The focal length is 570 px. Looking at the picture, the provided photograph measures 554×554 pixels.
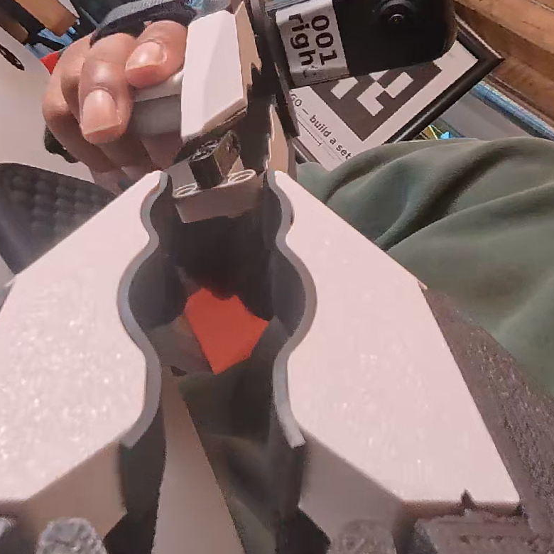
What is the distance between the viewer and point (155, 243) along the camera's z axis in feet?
0.339

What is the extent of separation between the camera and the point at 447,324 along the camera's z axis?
92 mm

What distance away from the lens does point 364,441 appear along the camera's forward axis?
0.074 meters

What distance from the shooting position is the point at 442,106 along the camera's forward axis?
2.783 ft

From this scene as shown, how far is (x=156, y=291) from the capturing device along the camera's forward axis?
0.348 feet

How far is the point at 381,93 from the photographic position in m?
0.863

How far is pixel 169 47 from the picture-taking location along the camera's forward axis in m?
0.206

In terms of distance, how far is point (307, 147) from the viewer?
0.882 metres

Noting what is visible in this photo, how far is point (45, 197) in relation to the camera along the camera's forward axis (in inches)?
13.29
